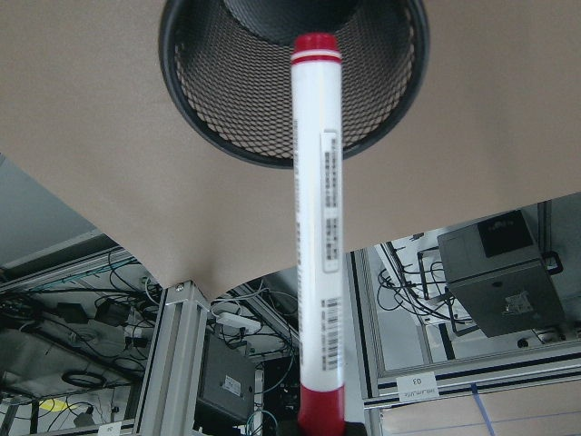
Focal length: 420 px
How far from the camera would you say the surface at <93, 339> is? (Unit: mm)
roughly 2199 millimeters
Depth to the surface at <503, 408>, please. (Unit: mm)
roughly 900 millimeters
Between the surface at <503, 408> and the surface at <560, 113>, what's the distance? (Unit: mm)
roughly 824 millimeters
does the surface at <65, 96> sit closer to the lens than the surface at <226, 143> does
no
